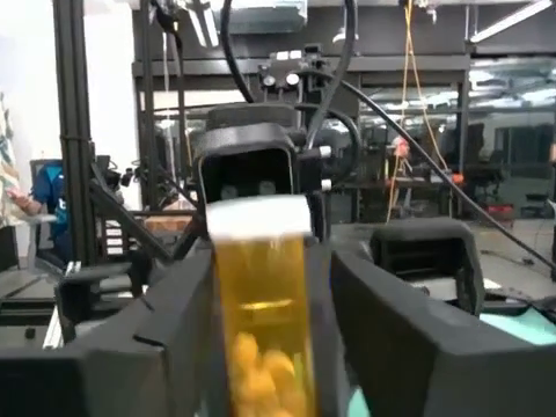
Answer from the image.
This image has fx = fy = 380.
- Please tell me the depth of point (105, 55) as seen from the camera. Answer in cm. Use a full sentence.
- Along the camera's viewing axis, point (105, 55) is 329.7 centimetres out.
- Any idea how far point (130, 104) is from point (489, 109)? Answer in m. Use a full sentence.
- The distance separating point (130, 104) and point (489, 109) is roughly 3.546 metres.
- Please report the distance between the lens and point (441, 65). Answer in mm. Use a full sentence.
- Point (441, 65) lies at roughly 3910 millimetres from the camera.
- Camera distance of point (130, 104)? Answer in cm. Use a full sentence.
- Measured from the camera, point (130, 104) is 341.2 centimetres away.
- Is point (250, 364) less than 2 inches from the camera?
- Nope
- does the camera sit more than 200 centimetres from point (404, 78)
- Yep
